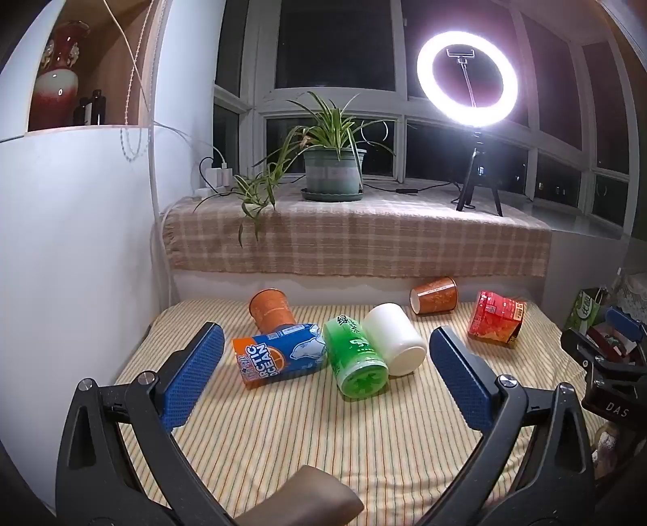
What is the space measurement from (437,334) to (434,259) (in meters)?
0.41

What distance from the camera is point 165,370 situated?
2.70 inches

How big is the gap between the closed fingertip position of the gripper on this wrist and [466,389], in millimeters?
81

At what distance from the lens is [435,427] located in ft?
0.75

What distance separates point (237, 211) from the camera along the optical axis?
45.6 centimetres

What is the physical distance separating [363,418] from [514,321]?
0.957ft

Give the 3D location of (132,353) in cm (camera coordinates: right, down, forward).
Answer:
(-38.0, 19.4, 35.5)

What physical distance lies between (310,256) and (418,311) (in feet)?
0.77

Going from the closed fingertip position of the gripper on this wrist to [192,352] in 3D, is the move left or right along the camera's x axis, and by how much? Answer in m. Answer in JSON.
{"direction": "left", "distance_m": 0.050}

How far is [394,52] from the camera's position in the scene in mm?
889

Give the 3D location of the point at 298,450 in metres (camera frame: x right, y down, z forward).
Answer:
(-0.028, 0.216, 0.213)

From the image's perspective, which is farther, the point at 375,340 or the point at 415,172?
the point at 415,172

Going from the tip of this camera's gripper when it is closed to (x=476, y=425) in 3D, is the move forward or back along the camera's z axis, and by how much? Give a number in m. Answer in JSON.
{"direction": "back", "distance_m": 0.074}

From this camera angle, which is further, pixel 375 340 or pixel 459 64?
pixel 459 64

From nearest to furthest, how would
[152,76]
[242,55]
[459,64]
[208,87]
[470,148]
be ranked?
[152,76] < [459,64] < [208,87] < [242,55] < [470,148]

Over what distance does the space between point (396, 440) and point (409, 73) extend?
1360 mm

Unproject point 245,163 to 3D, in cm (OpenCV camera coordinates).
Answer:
(-37.4, -43.6, 108.6)

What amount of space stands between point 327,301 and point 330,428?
0.29 meters

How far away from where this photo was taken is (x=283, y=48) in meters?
0.92

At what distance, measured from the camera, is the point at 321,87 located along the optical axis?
979 millimetres

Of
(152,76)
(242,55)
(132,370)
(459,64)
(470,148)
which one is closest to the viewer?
(132,370)

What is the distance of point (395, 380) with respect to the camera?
312 mm

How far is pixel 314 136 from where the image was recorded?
49.6cm

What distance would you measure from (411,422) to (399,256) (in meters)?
0.31

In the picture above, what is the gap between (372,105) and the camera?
1.00 meters

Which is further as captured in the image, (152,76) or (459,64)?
(459,64)

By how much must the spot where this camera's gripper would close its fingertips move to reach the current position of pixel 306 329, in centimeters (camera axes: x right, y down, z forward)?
(-2.4, 6.7, 19.9)
